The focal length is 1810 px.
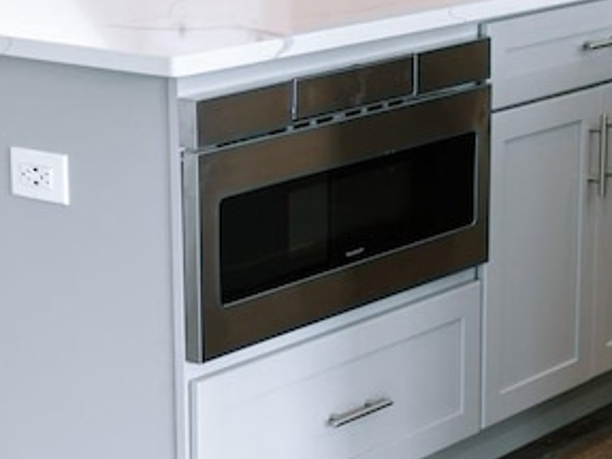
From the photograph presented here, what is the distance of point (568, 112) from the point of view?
3.39 metres

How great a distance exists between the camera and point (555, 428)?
3.66 meters

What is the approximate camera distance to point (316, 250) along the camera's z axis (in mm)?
2883

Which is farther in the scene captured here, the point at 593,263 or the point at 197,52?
the point at 593,263

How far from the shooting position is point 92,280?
9.03ft

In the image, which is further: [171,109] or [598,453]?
[598,453]

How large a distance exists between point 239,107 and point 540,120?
85 centimetres

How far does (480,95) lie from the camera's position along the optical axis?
10.3 ft

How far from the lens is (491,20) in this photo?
316 centimetres

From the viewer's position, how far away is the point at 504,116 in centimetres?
323

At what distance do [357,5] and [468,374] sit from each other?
0.71 m

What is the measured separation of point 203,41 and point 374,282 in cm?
57

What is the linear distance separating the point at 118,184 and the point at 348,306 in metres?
0.47

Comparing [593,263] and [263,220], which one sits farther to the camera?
[593,263]

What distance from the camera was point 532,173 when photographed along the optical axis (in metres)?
3.33

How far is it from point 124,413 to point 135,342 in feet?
0.39

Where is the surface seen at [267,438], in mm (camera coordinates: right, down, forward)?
(-60, 325, 2825)

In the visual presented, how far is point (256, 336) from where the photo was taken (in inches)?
108

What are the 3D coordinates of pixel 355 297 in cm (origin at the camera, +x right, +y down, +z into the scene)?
(8, 11, 294)

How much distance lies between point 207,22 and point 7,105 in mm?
335

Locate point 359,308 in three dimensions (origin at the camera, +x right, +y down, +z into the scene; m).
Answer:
(0.09, 0.13, 2.97)
